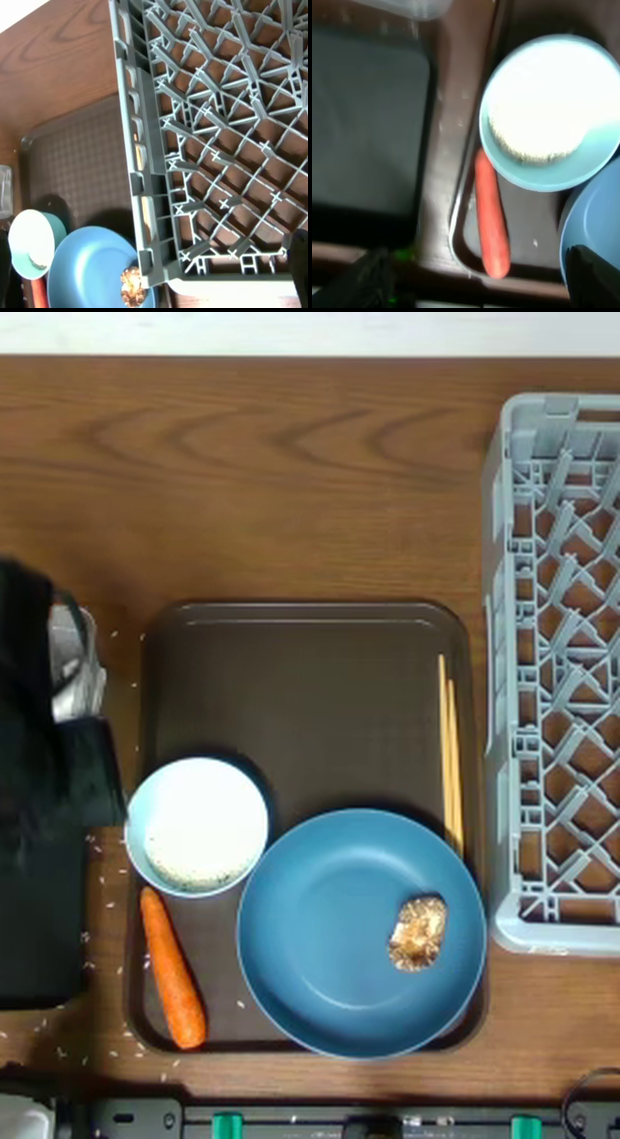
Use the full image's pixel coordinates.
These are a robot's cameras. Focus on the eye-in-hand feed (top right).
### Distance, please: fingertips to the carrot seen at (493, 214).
Around 20.2 cm, I'd say.

